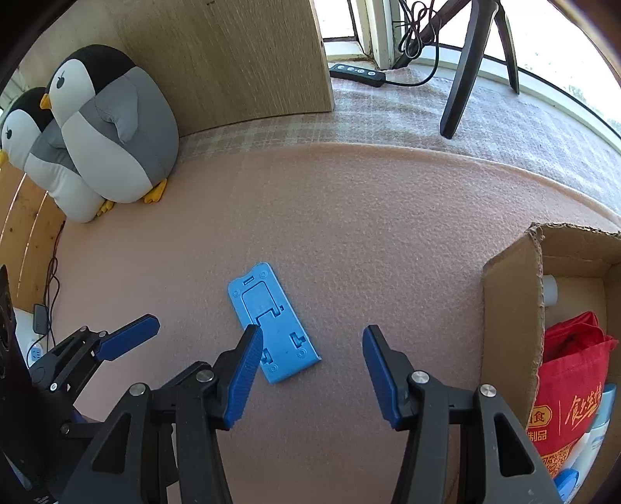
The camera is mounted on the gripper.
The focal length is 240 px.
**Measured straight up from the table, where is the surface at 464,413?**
roughly 6.8 cm

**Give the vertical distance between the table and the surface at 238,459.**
roughly 0.0 cm

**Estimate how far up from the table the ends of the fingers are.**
roughly 1.8 cm

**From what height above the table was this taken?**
roughly 14.9 cm

